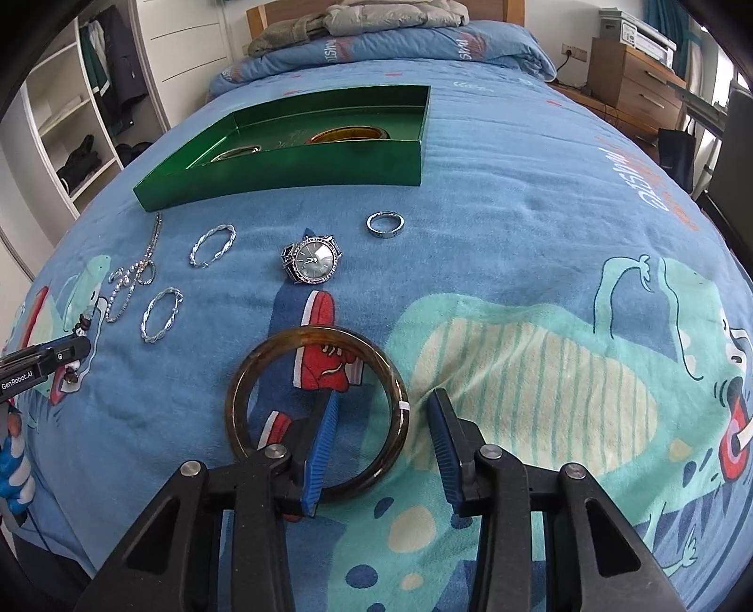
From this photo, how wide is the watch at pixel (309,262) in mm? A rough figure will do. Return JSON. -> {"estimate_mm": 30}
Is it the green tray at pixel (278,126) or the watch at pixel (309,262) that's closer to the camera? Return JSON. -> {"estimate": "watch"}
